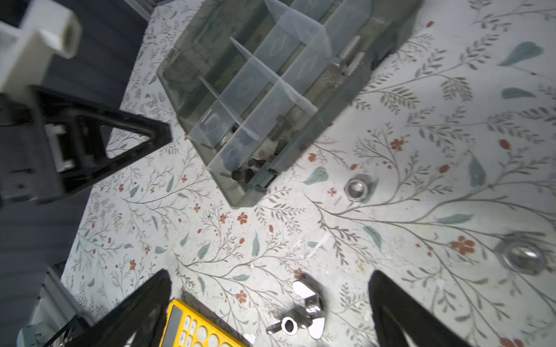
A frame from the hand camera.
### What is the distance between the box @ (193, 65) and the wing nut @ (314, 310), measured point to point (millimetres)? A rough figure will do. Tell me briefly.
455mm

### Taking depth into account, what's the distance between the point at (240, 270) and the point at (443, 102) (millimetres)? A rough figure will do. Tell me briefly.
Around 309mm, point to point.

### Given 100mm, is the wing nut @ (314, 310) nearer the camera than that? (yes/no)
no

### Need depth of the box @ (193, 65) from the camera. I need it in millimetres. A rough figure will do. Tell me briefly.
Somewhere near 407mm.

